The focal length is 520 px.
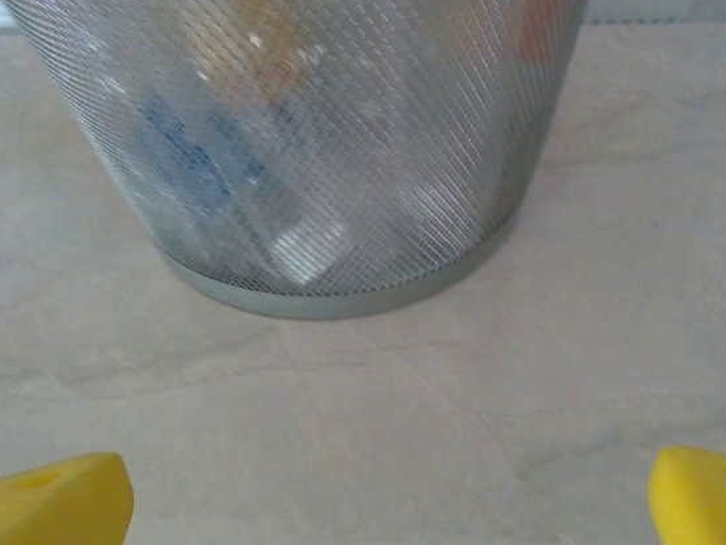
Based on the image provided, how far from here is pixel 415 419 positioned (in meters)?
0.196

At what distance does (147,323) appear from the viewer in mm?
237

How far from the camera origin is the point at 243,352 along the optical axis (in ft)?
0.731

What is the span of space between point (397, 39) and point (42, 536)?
13.1 cm

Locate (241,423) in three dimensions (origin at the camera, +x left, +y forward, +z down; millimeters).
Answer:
(47, 201, 59)

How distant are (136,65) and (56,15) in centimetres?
2.9

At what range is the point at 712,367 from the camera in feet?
0.663

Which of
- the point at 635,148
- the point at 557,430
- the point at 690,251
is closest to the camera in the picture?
the point at 557,430

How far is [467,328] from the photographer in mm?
223

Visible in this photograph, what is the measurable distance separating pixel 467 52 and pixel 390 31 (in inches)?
1.02

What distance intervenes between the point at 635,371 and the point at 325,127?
154mm

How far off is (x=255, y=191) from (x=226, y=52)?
5.2 cm

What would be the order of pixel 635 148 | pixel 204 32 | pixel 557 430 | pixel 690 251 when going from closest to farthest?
pixel 204 32
pixel 557 430
pixel 690 251
pixel 635 148

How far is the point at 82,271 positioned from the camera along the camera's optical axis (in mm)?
262

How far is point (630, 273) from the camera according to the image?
0.780 ft

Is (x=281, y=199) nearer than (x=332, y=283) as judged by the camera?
Yes

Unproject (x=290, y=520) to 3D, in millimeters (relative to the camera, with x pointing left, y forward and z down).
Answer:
(25, 175, 84)

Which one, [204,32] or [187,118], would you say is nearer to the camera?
[204,32]

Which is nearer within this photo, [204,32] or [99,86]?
[204,32]

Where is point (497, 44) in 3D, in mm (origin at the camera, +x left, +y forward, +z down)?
(-40, 153, -68)

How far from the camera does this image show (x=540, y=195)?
27.9 centimetres

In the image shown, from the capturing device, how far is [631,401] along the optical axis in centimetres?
19.5

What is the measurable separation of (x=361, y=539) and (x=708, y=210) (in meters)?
0.235
